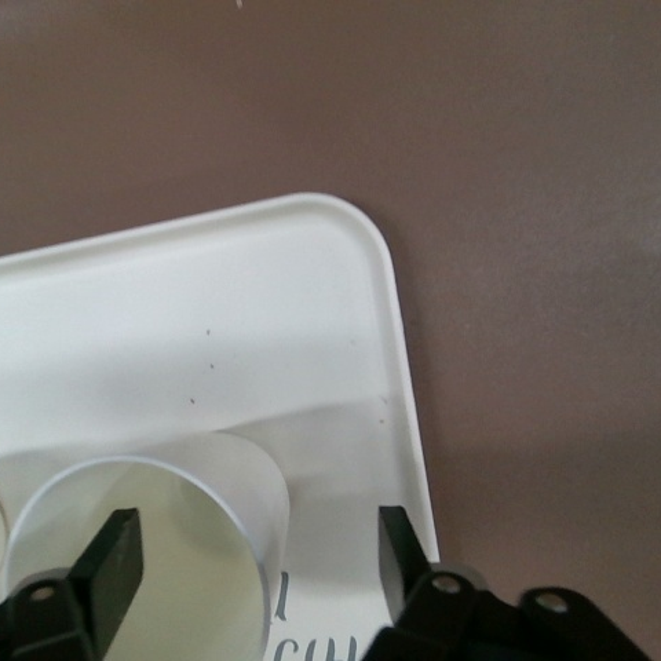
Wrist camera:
### Locate the tray with one point.
(196, 317)

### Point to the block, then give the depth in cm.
I don't see any block in this image.

